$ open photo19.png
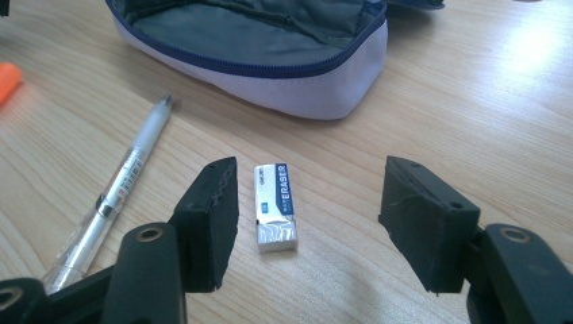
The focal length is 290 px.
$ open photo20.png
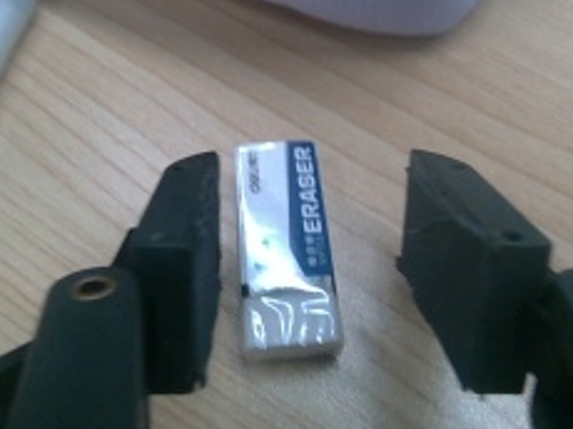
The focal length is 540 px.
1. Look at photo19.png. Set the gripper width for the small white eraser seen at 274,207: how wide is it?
17 mm
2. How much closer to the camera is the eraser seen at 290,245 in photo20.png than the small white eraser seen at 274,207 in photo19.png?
33 mm
